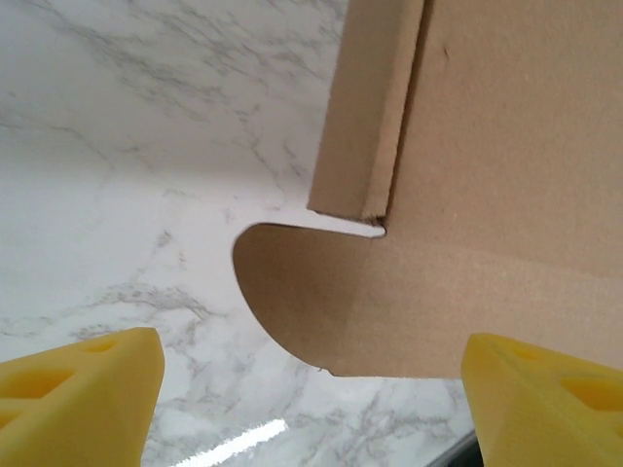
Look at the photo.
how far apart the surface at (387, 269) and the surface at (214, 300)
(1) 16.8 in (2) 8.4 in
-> 2
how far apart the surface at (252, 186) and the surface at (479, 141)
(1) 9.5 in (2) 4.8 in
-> 1
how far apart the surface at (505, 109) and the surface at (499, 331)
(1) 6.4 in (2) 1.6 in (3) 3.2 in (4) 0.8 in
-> 3
